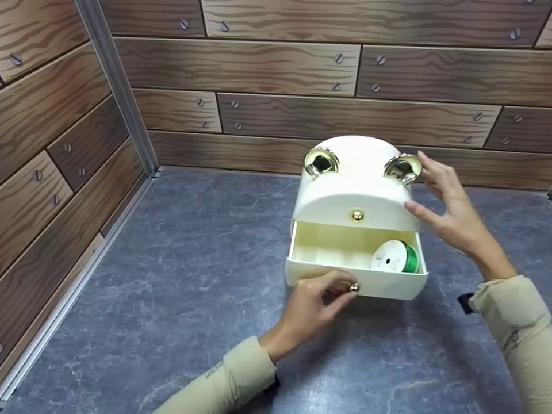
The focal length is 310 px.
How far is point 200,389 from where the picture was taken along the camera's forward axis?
0.432 meters

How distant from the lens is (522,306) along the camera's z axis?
1.257 ft

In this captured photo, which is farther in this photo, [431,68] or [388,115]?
[388,115]

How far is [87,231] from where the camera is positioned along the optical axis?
0.778 meters

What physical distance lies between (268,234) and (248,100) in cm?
35.1

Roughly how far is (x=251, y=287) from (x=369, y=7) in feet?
2.056

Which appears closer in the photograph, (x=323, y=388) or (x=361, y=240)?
(x=323, y=388)

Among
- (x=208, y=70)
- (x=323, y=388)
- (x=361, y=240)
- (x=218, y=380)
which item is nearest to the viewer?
(x=218, y=380)

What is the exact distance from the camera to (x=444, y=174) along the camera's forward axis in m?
0.455

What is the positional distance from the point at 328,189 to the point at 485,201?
541 millimetres

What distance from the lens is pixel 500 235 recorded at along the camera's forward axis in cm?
72.8

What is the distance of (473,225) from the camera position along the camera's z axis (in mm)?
429

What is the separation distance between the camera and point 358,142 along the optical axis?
0.607 meters

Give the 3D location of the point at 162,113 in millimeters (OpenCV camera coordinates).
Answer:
(-314, -260, 880)

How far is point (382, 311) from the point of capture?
613mm

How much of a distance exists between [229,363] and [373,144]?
449 millimetres

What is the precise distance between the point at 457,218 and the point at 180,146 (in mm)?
773

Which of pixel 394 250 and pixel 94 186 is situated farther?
pixel 94 186

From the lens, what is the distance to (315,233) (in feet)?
2.077

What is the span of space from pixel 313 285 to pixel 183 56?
2.059 ft

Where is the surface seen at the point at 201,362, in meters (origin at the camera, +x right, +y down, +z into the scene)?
(-0.131, 0.275, 0.565)

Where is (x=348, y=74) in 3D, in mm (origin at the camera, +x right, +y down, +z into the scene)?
(170, -312, 723)

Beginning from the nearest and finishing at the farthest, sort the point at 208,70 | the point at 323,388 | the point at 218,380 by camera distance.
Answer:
the point at 218,380 < the point at 323,388 < the point at 208,70
